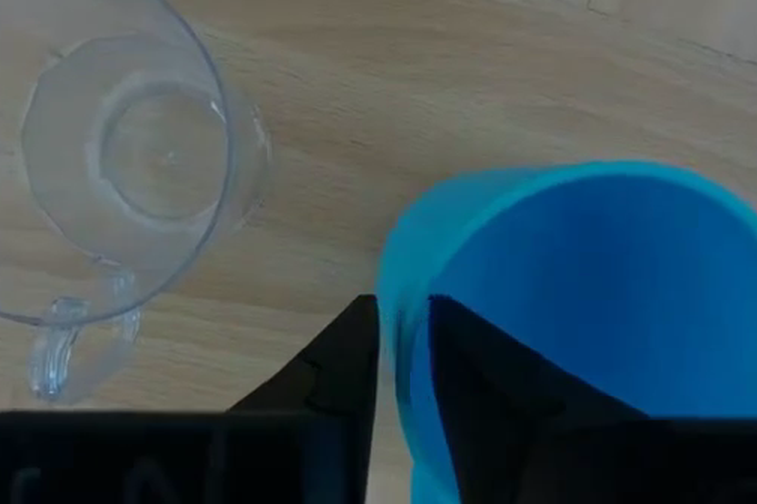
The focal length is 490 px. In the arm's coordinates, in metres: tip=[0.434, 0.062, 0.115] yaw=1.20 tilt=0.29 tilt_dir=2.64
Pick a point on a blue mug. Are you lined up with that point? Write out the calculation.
Blue mug: at (610, 257)
Spot straight below the gripper: (384, 276)
Gap right in the image: about 0.068 m
Gap up in the image: about 0.011 m
Image right, in the arm's axes = (cos(yaw), sin(yaw)) = (cos(1.20), sin(1.20)) = (0.362, 0.932)
Image up, in the arm's axes = (-sin(yaw), cos(yaw)) = (-0.932, 0.362)
Move = gap right * image right + gap up * image up = 0.068 * (0.362, 0.932) + 0.011 * (-0.932, 0.362) = (0.014, 0.067) m
Goal = tip + move = (0.434, 0.062) + (0.014, 0.067) = (0.448, 0.129) m
Length of the move = sqrt(0.014^2 + 0.067^2) = 0.068 m
Lined up (within 0.02 m)? 0.068 >= 0.02, so no
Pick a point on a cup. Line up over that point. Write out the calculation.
Cup: at (72, 129)
Spot straight below the gripper: (384, 276)
Gap right in the image: about -0.114 m
Gap up in the image: about 0.056 m
Image right, in the arm's axes = (cos(yaw), sin(yaw)) = (cos(1.20), sin(1.20)) = (0.362, 0.932)
Image up, in the arm's axes = (-sin(yaw), cos(yaw)) = (-0.932, 0.362)
Move = gap right * image right + gap up * image up = -0.114 * (0.362, 0.932) + 0.056 * (-0.932, 0.362) = (-0.093, -0.086) m
Goal = tip + move = (0.434, 0.062) + (-0.093, -0.086) = (0.341, -0.024) m
Length of the move = sqrt((-0.093)^2 + (-0.086)^2) = 0.127 m
Lined up already (within 0.02 m)? 0.127 >= 0.02, so no
